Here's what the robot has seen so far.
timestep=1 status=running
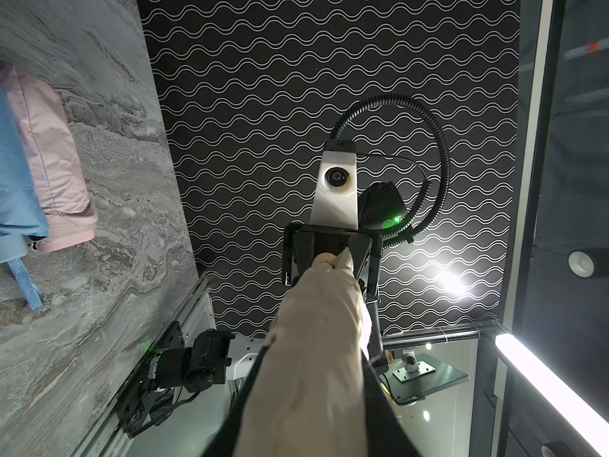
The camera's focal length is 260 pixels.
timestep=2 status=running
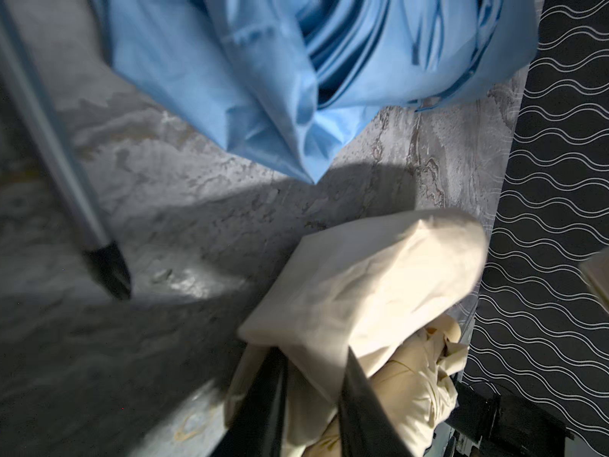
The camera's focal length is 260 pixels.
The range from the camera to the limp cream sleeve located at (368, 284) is 0.088 m.
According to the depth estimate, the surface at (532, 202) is 0.524 m from the camera.
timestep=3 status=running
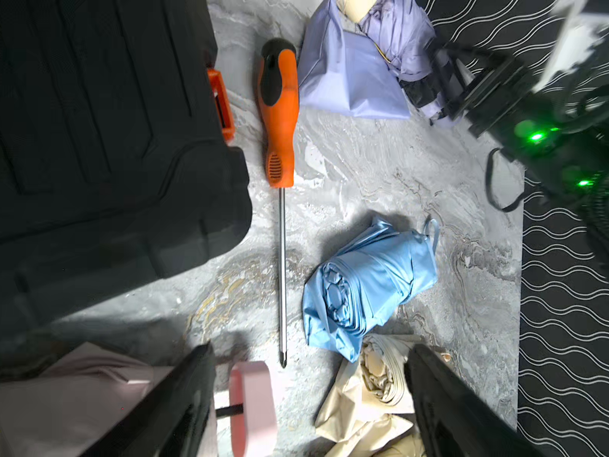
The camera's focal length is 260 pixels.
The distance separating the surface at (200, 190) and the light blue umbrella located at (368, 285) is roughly 0.171 m.
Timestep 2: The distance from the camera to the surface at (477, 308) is 0.640 m.
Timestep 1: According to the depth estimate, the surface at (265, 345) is 0.091 m from the camera.
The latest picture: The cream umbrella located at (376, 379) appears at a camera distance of 0.259 m.
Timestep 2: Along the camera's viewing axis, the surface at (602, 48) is 0.417 m out.
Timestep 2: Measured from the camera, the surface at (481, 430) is 0.369 m away.
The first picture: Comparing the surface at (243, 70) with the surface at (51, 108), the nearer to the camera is the surface at (51, 108).
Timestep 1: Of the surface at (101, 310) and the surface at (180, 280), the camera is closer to the surface at (101, 310).
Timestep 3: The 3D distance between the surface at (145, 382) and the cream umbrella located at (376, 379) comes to 0.205 m.
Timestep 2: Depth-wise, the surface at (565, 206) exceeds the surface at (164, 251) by 0.418 m.
